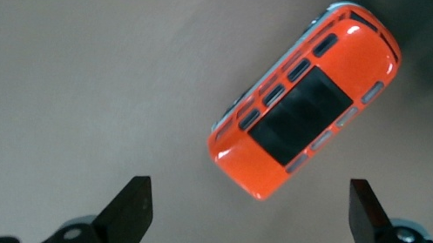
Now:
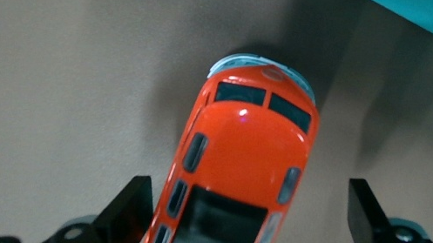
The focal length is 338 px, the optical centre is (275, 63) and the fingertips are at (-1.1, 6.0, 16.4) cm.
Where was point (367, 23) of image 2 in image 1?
out of view
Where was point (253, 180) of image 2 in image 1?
[353, 78]
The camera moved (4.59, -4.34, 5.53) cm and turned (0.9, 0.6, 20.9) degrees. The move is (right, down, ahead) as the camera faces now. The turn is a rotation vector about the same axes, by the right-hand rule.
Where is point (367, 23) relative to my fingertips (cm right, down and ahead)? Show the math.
Match in image 1: out of view, so can't triangulate
Depth ≈ 16.3 cm
Right of the camera = (x - centre x) × depth / focal length = (367 - 275) × 16.3 / 338 = 4.4 cm
Down from the camera = (y - centre y) × depth / focal length = (23 - 63) × 16.3 / 338 = -1.9 cm
From the fingertips = (right, down, depth) - fingertips = (4.4, -1.9, 16.3) - (-1.1, 6.0, 16.4) = (5.5, -7.9, -0.1) cm
Is that point where the fingertips would close? no
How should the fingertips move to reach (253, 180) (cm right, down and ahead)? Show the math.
Match in image 1: (353, 78)
Lens distortion: small
Corrected for the turn = (353, 78) rotated by (-0.9, -0.6, -20.9) degrees = (351, 55)
Disparity in y = 55 - 180 = -125 px
Pixels from centre = 55 - 63 = -8 px
Depth = (focal length × move down - pixels from centre × move ahead) / disparity = (338 × (-4.34) - (-8) × 5.53) / (-125) = (-1466.92 - (-44.24)) / (-125) = -1422.68 / (-125) = 11.4 cm
Right of the camera = (x - centre x) × depth / focal length = (253 - 275) × 11.4 / 338 = -0.7 cm
Down from the camera = (y - centre y) × depth / focal length = (180 - 63) × 11.4 / 338 = 3.9 cm
From the fingertips = (right, down, depth) - fingertips = (-0.7, 3.9, 11.4) - (-1.1, 6.0, 16.4) = (0.4, -2.1, -5.0) cm
Is that point where the fingertips would close? no
